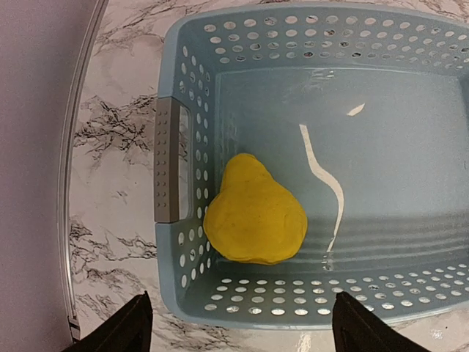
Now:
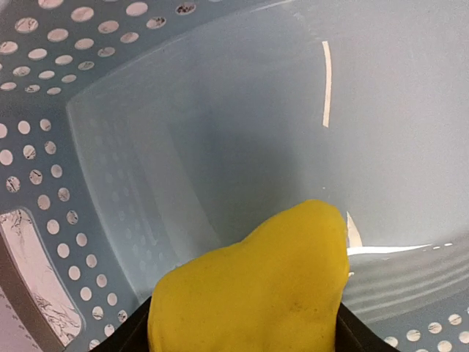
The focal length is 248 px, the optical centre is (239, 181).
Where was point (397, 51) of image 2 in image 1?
[410, 106]
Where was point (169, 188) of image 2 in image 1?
[281, 143]
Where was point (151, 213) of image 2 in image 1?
[262, 156]
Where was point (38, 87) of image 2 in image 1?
[223, 52]
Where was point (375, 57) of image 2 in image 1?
[399, 107]
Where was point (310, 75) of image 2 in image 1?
[368, 107]
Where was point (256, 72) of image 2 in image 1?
[343, 98]
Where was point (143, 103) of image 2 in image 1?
[279, 92]
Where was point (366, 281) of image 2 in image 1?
[381, 230]
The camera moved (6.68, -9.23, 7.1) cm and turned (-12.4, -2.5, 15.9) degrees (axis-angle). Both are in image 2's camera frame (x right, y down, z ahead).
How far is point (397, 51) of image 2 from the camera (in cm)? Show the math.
In image 1: (410, 106)
Lens distortion: too large to triangulate
Depth: about 9.1 cm
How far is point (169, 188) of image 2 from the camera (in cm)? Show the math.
In image 1: (281, 143)
Lens distortion: small
Corrected for the turn = (281, 143) rotated by (12.4, 2.5, -15.9) degrees = (274, 73)
Disparity in y = 73 - 188 = -115 px
Pixels from centre = 73 - 181 = -108 px
Depth = (focal length * move down - pixels from centre * move ahead) / disparity = (248 * (-9.23) - (-108) * 7.1) / (-115) = (-2289.04 - (-766.8)) / (-115) = -1522.24 / (-115) = 13.2 cm
